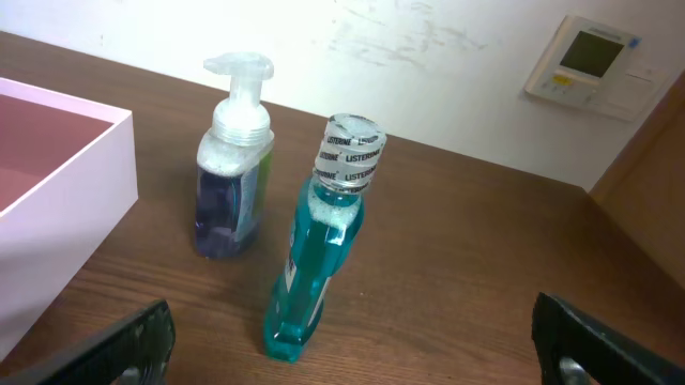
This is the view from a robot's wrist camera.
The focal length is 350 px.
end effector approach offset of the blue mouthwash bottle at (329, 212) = 9.2cm.
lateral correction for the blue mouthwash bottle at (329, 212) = Left: 0.6cm.
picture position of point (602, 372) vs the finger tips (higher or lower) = Lower.
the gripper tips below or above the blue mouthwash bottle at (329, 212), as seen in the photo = Below.
